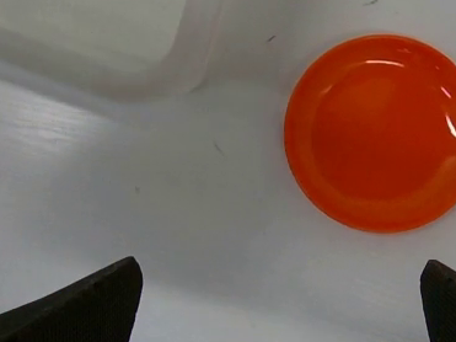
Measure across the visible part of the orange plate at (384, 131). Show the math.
Physical span ≈ 15.0 cm
Edges: (383, 36), (383, 231)
Apparent span = 231 − 36 = 195 px
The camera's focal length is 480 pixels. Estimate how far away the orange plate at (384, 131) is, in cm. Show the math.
Distance from the camera = focal length × physical span ÷ apparent span = 480 × 15.0 ÷ 195 = 36.9 cm
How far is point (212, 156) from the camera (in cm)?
38.1
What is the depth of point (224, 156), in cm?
38.1
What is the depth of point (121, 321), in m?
0.13
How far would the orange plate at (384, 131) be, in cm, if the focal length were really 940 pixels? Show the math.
Distance from the camera = focal length × physical span ÷ apparent span = 940 × 15.0 ÷ 195 = 72.3 cm
